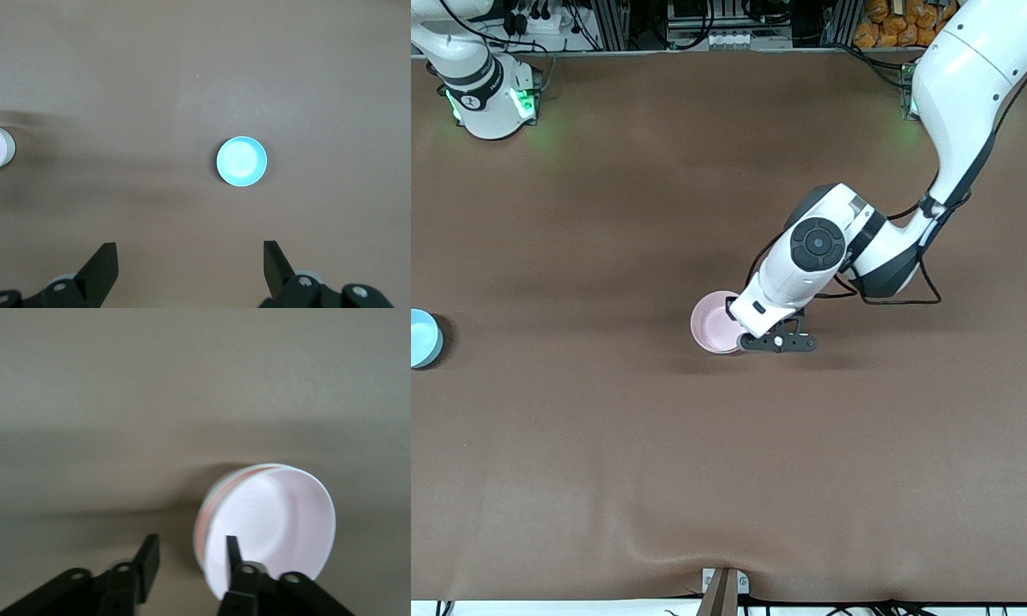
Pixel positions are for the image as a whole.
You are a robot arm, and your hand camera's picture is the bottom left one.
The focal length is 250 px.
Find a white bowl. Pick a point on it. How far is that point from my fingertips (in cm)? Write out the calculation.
Where the fingertips would meet: pixel (192, 558), depth ≈ 16.4 cm
White bowl: pixel (221, 484), depth ≈ 20.6 cm
Forward = object depth − fingertip depth = 20.6 − 16.4 = 4.2 cm
Right of the fingertips ≈ 2.2 cm
Down from the fingertips ≈ -4.6 cm
Total distance = √(forward² + right² + down²) = √(4.2² + 2.2² + (-4.6)²) = 6.6 cm
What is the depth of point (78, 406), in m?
0.204
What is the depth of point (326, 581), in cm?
26.9
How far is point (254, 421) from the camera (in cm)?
22.8
